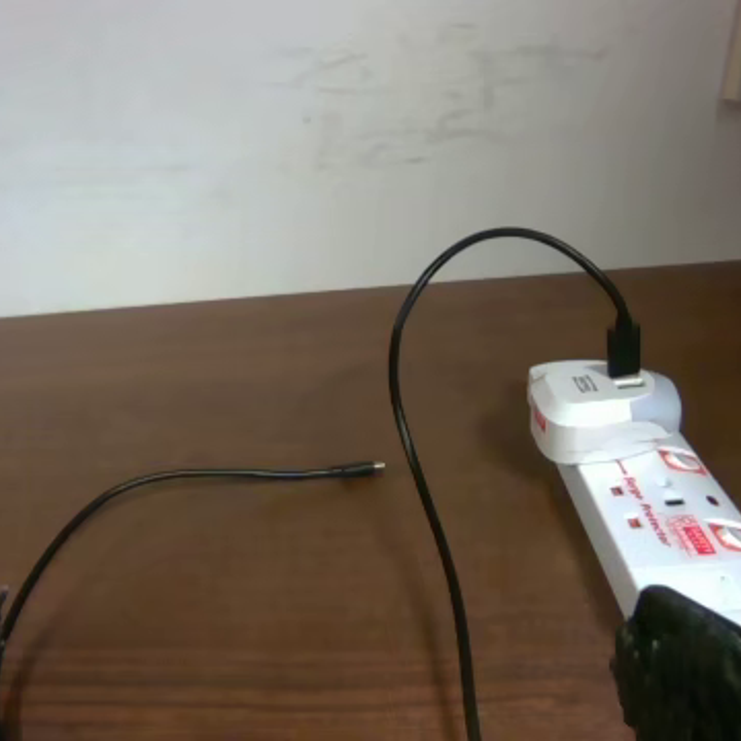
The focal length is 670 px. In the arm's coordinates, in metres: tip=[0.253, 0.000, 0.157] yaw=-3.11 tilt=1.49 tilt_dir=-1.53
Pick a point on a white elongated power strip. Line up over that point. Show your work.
White elongated power strip: at (674, 536)
Spot straight below the gripper: below the image
Offset right in the image ≈ 0.143 m
Offset up in the image ≈ 0.152 m
Image right, in the arm's axes = (cos(yaw), sin(yaw)) = (cos(-3.11), sin(-3.11)) = (-1.000, -0.032)
Image up, in the arm's axes = (-sin(yaw), cos(yaw)) = (0.032, -1.000)
Move = offset right × image right + offset up × image up = 0.143 × (-1.000, -0.032) + 0.152 × (0.032, -1.000) = (-0.138, -0.157) m
Target = tip + move = (0.253, 0.000) + (-0.138, -0.157) = (0.115, -0.157) m
Length of the move = √((-0.138)² + (-0.157)²) = 0.209 m
Lined up already (within 0.02 m)? 0.209 ≥ 0.02, so no
